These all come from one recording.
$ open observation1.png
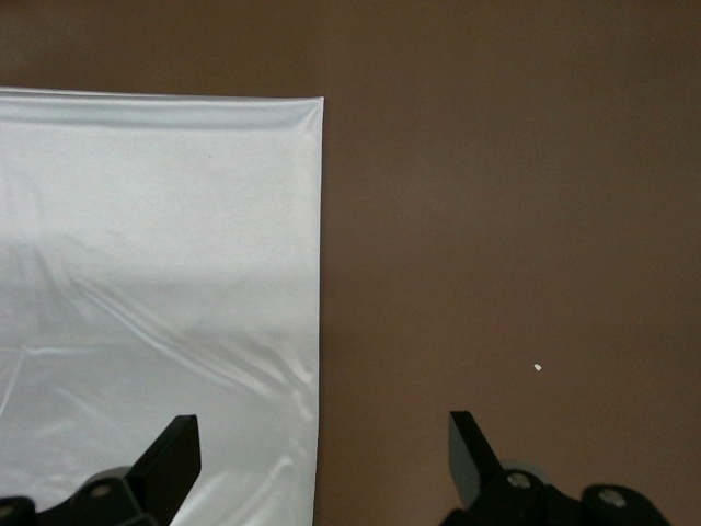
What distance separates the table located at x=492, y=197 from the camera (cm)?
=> The depth is 58.5 cm.
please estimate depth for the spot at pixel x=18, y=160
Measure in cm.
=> Roughly 58.2 cm from the viewpoint.
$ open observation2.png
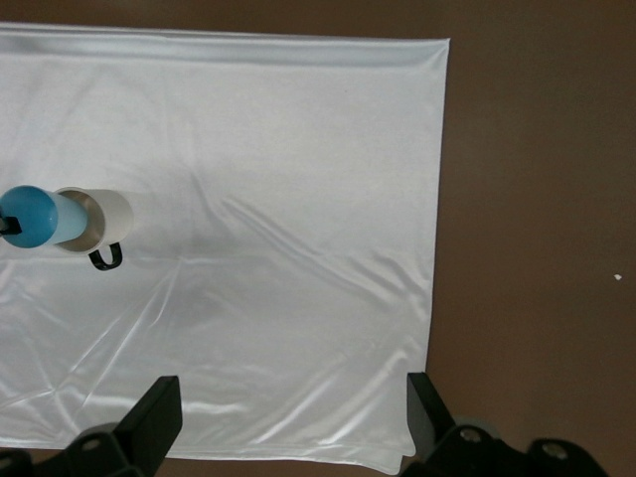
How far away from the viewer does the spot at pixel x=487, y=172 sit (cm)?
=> Close to 49.9 cm.
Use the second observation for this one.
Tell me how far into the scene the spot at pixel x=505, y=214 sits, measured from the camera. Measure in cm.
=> 50.3 cm.
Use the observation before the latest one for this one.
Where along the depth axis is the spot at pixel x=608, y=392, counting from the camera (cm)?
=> Looks like 61.0 cm.
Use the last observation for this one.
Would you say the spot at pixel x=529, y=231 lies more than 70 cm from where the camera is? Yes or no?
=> no
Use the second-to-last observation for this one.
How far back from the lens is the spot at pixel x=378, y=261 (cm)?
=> I'd estimate 59.6 cm.
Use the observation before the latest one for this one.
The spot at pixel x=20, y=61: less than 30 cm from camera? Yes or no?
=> no
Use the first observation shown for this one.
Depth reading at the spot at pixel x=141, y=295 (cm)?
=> It's 59.6 cm away.
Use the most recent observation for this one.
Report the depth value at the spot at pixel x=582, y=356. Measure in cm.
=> Depth: 52.5 cm.
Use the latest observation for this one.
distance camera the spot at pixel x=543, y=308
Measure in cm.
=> That's 51.7 cm.
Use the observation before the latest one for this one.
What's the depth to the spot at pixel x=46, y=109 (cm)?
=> About 57.3 cm.
